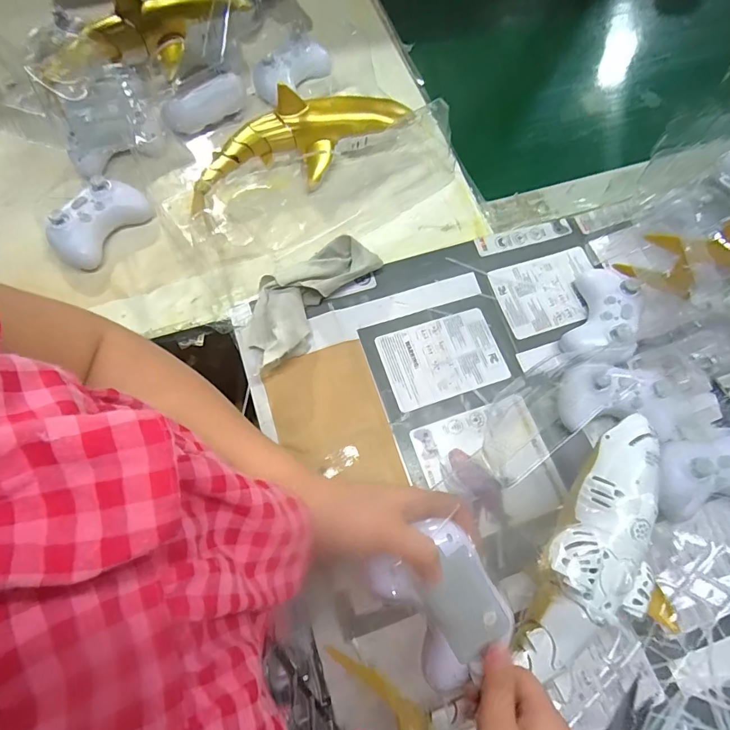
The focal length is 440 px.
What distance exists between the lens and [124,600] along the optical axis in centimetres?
15.1

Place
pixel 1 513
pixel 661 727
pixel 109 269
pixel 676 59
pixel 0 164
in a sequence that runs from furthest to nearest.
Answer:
1. pixel 676 59
2. pixel 0 164
3. pixel 109 269
4. pixel 661 727
5. pixel 1 513

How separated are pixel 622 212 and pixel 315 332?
0.412 metres

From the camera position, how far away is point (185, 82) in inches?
20.93

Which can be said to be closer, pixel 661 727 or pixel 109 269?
pixel 661 727

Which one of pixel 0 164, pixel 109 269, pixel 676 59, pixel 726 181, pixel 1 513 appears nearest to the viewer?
pixel 1 513

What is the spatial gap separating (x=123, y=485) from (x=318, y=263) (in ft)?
1.258

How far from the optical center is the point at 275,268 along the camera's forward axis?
0.499 m

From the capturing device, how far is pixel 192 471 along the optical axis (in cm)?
19.0

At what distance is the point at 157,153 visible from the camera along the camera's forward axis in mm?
556

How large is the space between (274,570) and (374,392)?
9.89 inches

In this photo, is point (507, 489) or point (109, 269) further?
point (109, 269)

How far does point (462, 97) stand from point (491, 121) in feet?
0.289

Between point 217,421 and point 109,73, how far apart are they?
0.488 meters

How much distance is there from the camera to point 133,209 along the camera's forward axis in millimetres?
517

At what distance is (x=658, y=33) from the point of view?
2.642 feet

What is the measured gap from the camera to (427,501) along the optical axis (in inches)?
11.80

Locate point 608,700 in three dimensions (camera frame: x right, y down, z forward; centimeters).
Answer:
(21.1, 29.0, 38.1)

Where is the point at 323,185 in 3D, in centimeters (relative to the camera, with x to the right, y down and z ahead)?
(-5.3, -22.6, 55.3)

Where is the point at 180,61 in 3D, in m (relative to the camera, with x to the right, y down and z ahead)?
(-0.221, -0.364, 0.528)

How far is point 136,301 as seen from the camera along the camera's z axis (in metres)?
0.497

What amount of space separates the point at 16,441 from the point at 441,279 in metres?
0.453

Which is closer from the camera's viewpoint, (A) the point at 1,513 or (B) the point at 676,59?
(A) the point at 1,513
